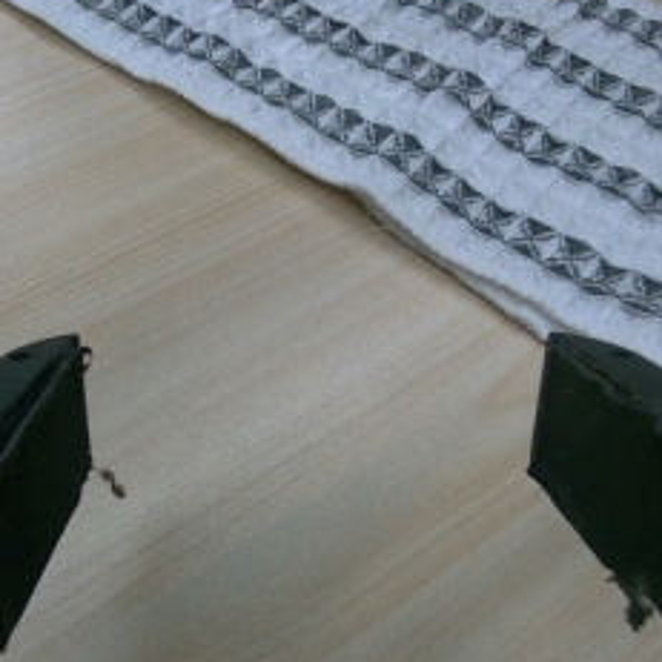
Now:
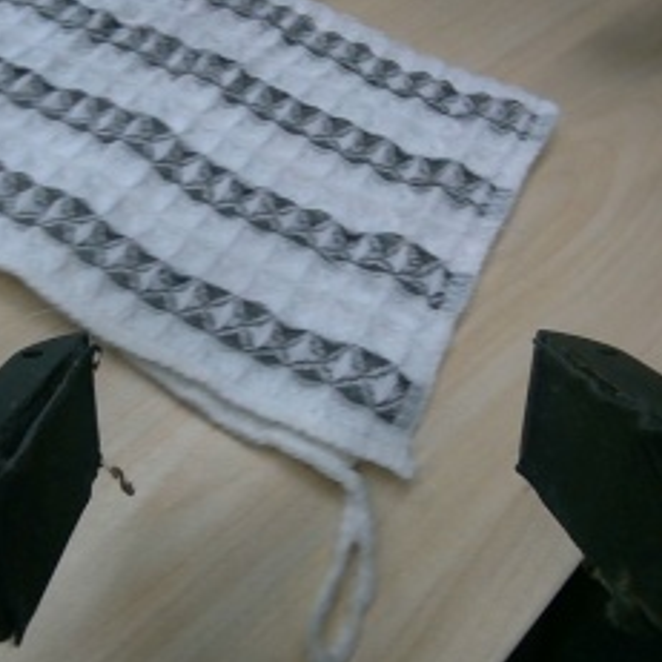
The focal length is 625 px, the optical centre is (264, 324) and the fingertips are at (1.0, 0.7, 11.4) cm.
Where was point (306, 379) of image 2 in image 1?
[636, 310]
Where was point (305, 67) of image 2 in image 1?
[602, 39]
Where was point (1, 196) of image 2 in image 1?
[334, 128]
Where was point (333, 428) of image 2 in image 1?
out of view
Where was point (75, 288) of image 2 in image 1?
[414, 209]
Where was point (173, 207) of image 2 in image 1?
[489, 153]
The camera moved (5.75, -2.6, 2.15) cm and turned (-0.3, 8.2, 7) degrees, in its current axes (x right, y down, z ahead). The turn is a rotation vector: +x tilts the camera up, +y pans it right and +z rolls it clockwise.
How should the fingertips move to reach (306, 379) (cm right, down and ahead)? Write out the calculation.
In image 1: (636, 310)
Lens distortion: small
With the camera's turn undone = (636, 310) rotated by (0.3, -8.2, -7) degrees = (520, 271)
Disparity in x = 520 − 306 = 214 px
Pixels from centre = 520 − 264 = 256 px
Depth = (focal length × move right − pixels from centre × move ahead) / disparity = (625 × 5.75 − 256 × 2.15) / 214 = (3593.75 − 550.4) / 214 = 3043.35 / 214 = 14.2 cm
Right of the camera = (x − centre x) × depth / focal length = (306 − 264) × 14.2 / 625 = 1.0 cm
Down from the camera = (y − centre y) × depth / focal length = (379 − 324) × 14.2 / 625 = 1.2 cm
From the fingertips = (right, down, depth) − fingertips = (1.0, 1.2, 14.2) − (1.0, 0.7, 11.4) = (0.0, 0.5, 2.8) cm
If I closed now, would that point be between the fingertips? no
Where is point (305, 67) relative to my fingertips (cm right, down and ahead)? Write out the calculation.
In image 1: (602, 39)
Lens distortion: small
With the camera's turn undone = (602, 39) rotated by (0.3, -8.2, -7) degrees = (461, 20)
Disparity in x = 461 − 305 = 156 px
Pixels from centre = 461 − 264 = 197 px
Depth = (focal length × move right − pixels from centre × move ahead) / disparity = (625 × 5.75 − 197 × 2.15) / 156 = (3593.75 − 423.55) / 156 = 3170.2 / 156 = 20.3 cm
Right of the camera = (x − centre x) × depth / focal length = (305 − 264) × 20.3 / 625 = 1.3 cm
Down from the camera = (y − centre y) × depth / focal length = (67 − 324) × 20.3 / 625 = -8.3 cm
From the fingertips = (right, down, depth) − fingertips = (1.3, -8.3, 20.3) − (1.0, 0.7, 11.4) = (0.3, -9.0, 8.9) cm
If I closed now, would that point be between the fingertips? no
